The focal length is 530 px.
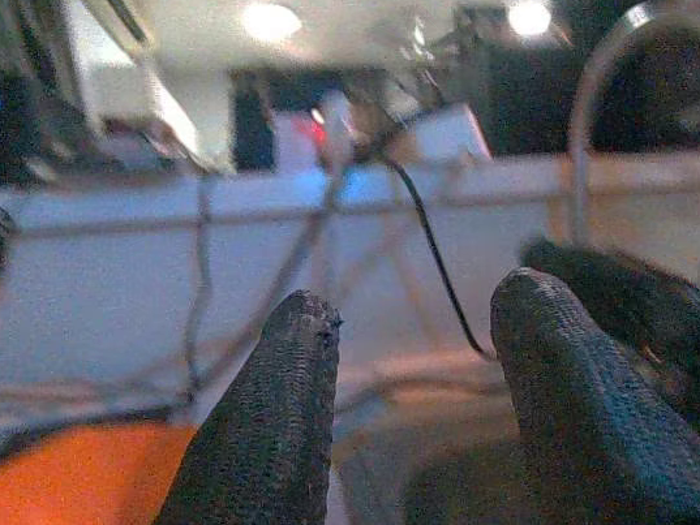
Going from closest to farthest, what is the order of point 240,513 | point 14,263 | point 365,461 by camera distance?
point 240,513, point 365,461, point 14,263

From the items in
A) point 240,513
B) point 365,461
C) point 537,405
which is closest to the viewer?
point 240,513

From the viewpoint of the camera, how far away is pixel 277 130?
1.824 feet

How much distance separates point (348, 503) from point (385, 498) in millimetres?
27

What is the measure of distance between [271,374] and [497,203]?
483 mm

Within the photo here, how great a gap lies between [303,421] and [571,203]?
49.7 centimetres

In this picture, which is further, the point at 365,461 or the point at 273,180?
the point at 273,180

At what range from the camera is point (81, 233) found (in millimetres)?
479

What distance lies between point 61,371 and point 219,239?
0.606 feet

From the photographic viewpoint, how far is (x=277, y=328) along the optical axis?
0.283 ft

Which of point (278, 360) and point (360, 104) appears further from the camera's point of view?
point (360, 104)

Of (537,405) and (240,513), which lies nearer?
(240,513)

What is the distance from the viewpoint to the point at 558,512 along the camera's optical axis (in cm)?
6.8

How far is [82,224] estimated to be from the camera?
47.6 centimetres

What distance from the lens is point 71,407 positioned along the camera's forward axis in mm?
476

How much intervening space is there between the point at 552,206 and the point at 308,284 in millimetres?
263

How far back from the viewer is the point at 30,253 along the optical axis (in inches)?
18.70

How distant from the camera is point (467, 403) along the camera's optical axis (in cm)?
49.7

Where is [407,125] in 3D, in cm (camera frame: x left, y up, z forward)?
(-5.4, 12.9, 49.9)

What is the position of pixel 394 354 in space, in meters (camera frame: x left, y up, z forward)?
(-0.045, -0.095, 0.532)

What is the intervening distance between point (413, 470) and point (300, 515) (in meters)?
0.37

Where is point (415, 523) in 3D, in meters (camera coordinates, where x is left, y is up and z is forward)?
(-0.043, -0.175, 0.342)

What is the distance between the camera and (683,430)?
61 mm
